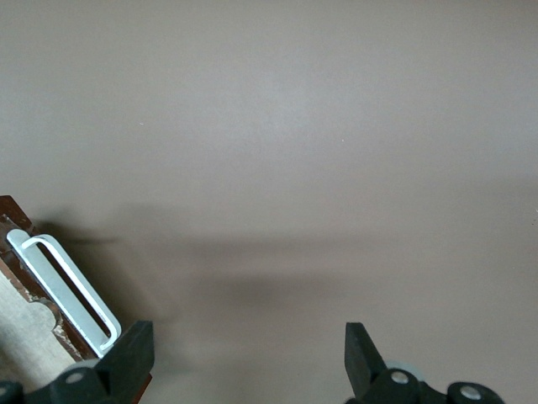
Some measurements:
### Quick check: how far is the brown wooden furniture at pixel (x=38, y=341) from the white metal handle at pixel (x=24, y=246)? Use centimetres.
Approx. 12.9 centimeters.

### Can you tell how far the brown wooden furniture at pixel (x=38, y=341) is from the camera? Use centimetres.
Approx. 41.9 centimeters.

